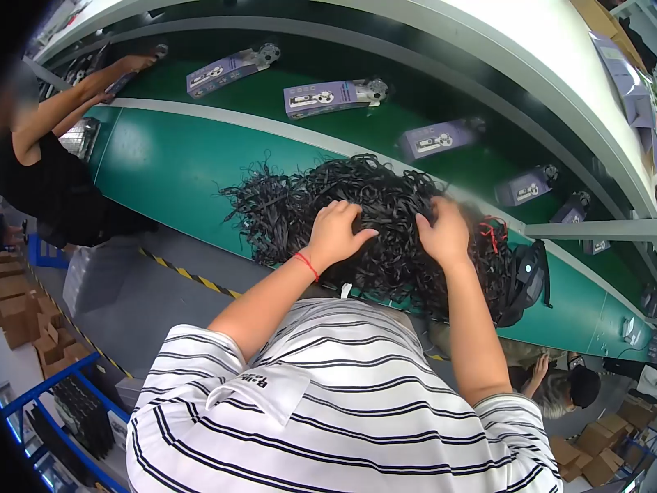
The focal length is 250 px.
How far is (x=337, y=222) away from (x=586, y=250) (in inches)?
43.10

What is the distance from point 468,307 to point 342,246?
0.812 ft

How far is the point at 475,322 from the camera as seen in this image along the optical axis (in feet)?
1.107

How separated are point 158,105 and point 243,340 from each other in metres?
0.899

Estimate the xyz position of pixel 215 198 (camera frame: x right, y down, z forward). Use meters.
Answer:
(-0.327, -0.135, 0.666)

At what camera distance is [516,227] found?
0.654 m

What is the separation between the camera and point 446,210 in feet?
1.361

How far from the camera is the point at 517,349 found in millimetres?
967

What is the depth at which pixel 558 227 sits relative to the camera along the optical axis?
0.583 m

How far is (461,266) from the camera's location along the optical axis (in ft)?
1.212

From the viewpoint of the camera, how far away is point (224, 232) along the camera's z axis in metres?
0.674

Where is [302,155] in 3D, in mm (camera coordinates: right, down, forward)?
(-75, -246, 652)

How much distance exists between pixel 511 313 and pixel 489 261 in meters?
0.208

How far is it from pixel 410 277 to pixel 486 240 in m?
0.250

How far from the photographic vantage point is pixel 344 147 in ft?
2.097

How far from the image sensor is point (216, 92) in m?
0.672

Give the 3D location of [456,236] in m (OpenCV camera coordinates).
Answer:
(0.214, -0.017, 0.387)
